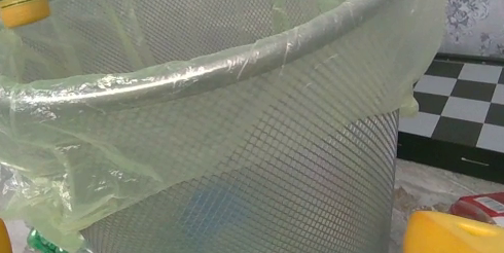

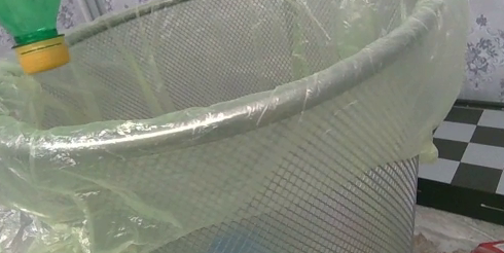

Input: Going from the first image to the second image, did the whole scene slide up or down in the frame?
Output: Down.
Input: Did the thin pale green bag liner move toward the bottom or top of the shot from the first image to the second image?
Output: Bottom.
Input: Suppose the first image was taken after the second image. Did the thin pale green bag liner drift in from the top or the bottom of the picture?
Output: The bottom.
